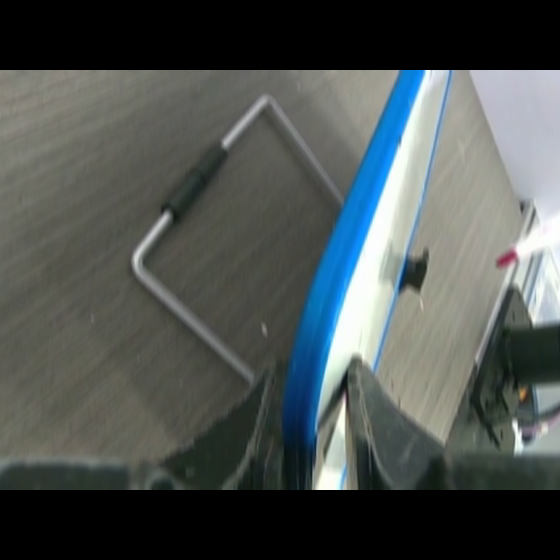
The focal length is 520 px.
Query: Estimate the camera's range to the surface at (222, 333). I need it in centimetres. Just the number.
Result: 25.8
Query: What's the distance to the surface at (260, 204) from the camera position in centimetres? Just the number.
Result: 29.9
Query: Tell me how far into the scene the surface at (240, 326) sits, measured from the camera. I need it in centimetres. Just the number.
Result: 26.8
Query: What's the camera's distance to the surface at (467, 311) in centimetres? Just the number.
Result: 48.5
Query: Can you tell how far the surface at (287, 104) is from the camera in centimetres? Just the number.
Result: 33.9
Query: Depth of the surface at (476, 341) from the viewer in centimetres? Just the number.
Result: 49.0
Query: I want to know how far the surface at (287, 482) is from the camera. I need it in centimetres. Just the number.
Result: 11.0
